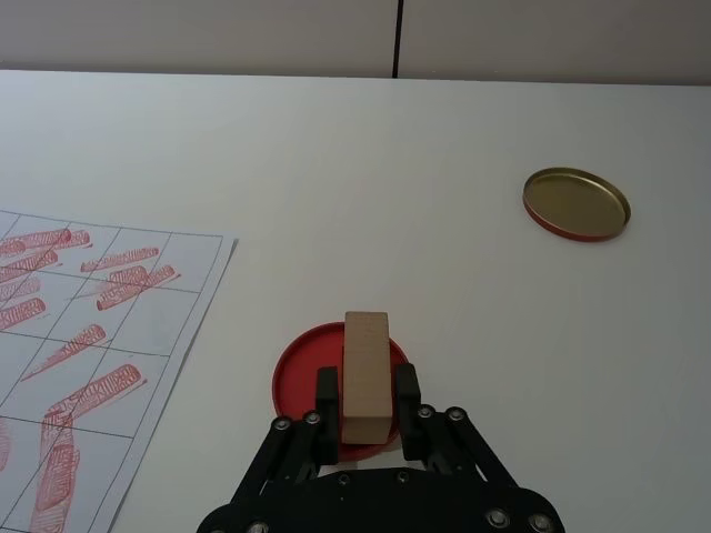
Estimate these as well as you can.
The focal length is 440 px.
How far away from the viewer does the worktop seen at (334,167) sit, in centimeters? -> About 31.1 cm.
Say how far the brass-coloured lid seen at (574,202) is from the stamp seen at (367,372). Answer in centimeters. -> I'd say 20.8 cm.
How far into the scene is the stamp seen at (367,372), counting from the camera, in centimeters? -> Maybe 16.4 cm.
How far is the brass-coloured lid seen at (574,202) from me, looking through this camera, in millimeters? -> The depth is 291 mm.
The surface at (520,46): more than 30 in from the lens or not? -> No
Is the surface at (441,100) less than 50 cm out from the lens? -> Yes
